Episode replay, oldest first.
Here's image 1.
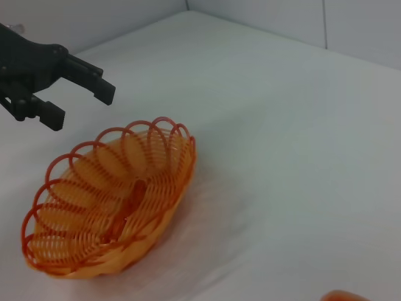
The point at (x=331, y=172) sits 15.1 inches from the camera.
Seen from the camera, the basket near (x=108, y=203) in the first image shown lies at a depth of 16.0 inches.
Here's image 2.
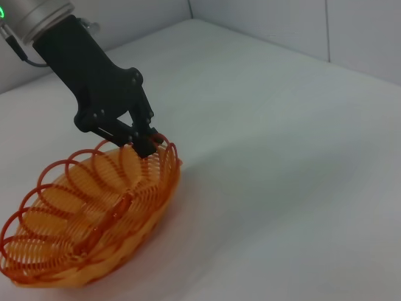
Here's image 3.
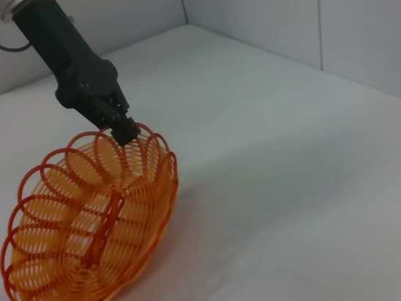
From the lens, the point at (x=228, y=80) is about 25.1 inches away.
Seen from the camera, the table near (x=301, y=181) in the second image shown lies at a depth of 15.9 inches.
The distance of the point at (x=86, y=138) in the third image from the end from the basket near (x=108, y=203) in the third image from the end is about 6.3 inches.
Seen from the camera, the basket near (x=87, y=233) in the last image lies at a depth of 15.1 inches.
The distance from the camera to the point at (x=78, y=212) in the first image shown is 15.7 inches.
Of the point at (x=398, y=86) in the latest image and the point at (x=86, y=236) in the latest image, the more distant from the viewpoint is the point at (x=398, y=86) in the latest image.
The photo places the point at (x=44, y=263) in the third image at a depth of 14.0 inches.
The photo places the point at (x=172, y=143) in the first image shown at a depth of 16.3 inches.
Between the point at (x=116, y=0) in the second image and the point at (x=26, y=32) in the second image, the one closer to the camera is the point at (x=26, y=32) in the second image.
